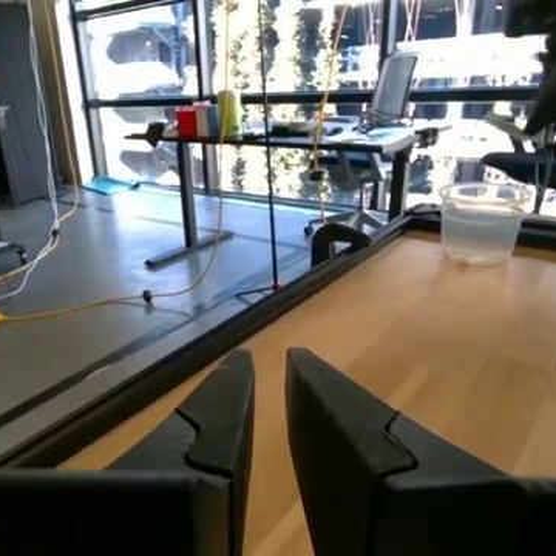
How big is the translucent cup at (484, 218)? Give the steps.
Physical span: about 10.3 cm
Endpoints: (484, 184), (484, 264)
Span in pixels = 264 - 184 = 80 px
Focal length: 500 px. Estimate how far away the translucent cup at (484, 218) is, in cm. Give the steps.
Depth = focal length * physical span / span in pixels = 500 * 10.3 / 80 = 64.4 cm
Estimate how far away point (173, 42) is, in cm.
386.1
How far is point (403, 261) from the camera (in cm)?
65.9
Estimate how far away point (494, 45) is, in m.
2.56
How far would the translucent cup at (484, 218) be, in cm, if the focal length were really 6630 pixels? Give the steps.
Depth = focal length * physical span / span in pixels = 6630 * 10.3 / 80 = 853.6 cm
